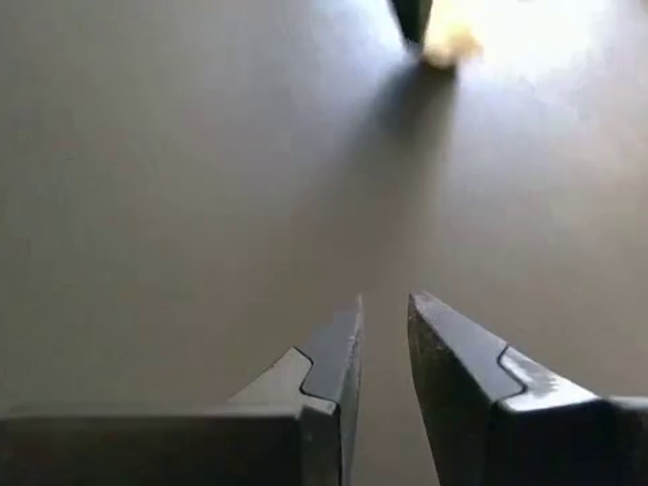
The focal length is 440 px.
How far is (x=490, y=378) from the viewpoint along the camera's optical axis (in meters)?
0.06

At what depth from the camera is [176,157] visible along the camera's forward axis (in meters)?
0.23

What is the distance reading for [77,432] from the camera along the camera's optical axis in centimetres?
3.6

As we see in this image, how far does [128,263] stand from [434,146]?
0.18m

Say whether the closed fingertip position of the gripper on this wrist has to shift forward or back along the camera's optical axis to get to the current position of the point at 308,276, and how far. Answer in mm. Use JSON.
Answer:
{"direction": "forward", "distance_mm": 99}

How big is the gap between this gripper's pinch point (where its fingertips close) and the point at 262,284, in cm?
10.6

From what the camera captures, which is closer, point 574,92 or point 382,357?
point 382,357

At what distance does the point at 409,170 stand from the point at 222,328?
0.436 feet

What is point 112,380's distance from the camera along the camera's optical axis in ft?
0.58

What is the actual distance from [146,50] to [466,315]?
9.50 inches

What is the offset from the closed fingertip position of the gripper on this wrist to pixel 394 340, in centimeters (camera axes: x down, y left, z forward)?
(2.5, -1.4, 9.0)

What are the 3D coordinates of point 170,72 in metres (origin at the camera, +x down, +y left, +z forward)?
(-0.101, 0.090, 0.266)

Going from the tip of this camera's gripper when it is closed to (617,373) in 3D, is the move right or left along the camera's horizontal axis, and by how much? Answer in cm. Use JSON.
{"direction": "right", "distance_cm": 12.5}

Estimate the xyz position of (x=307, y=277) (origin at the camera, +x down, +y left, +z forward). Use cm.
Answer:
(1.6, 0.8, 20.7)

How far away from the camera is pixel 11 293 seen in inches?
7.46

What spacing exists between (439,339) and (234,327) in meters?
0.13

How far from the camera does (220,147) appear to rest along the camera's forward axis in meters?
0.24

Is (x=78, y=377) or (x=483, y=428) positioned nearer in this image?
(x=483, y=428)

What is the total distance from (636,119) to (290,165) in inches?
9.95

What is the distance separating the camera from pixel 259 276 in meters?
0.20

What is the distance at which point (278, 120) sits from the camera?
10.06 inches

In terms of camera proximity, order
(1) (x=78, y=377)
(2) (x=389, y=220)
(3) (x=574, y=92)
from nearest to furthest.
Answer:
1. (1) (x=78, y=377)
2. (2) (x=389, y=220)
3. (3) (x=574, y=92)

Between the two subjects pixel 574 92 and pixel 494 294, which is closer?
pixel 494 294

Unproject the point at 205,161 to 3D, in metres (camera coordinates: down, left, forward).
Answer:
(-0.043, 0.061, 0.235)

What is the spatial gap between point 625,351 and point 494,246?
0.08m

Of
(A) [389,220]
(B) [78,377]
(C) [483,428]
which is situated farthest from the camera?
(A) [389,220]

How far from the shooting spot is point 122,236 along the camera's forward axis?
0.683 feet
